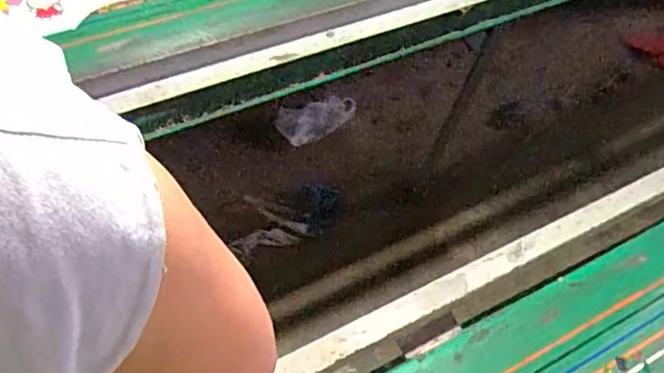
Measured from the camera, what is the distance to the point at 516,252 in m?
0.705

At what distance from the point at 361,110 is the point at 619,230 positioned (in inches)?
49.39

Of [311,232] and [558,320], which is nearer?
[558,320]

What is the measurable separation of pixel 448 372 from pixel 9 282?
49.5 centimetres

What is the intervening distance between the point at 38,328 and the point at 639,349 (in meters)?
0.628

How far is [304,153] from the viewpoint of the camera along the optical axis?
169.6 centimetres

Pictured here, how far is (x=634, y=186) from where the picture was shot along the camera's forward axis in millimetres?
773

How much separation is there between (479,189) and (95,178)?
61.22 inches

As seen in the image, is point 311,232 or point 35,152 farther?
point 311,232

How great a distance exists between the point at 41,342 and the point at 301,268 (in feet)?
4.971

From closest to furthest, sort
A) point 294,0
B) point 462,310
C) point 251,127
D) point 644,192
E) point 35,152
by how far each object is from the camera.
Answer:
point 35,152 < point 462,310 < point 644,192 < point 294,0 < point 251,127

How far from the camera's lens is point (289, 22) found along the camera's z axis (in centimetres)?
79.3

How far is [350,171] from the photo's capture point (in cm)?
169.6

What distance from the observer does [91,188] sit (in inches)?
9.16

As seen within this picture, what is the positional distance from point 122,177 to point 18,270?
0.055 meters

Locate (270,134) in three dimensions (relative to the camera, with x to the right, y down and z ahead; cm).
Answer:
(-18.1, -15.3, 169.1)

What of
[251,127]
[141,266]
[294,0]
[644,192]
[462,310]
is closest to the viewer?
[141,266]

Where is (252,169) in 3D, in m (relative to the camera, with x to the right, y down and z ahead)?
(-0.233, -0.050, 1.703)

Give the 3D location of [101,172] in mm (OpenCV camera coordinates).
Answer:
(-94, -6, 238)

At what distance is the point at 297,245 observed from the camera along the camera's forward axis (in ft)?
5.658

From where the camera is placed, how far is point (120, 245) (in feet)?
0.799

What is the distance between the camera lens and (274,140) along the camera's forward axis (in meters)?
1.692

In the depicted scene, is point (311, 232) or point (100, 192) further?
point (311, 232)
